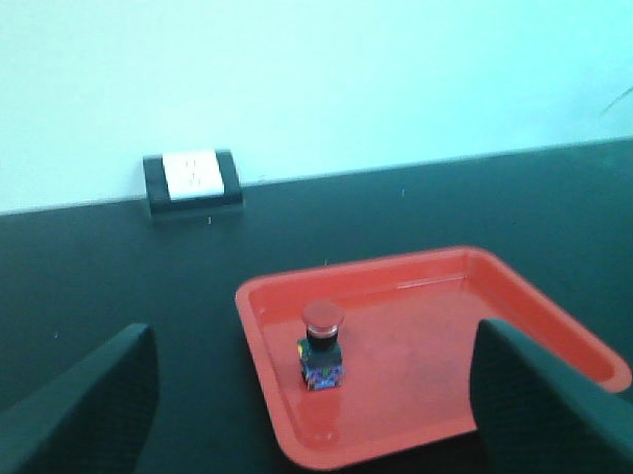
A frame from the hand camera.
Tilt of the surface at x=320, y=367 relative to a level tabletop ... 84°
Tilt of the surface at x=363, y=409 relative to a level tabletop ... 1°
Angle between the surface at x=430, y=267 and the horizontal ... 70°
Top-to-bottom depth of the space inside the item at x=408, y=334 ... 31 mm
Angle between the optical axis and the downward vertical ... 62°
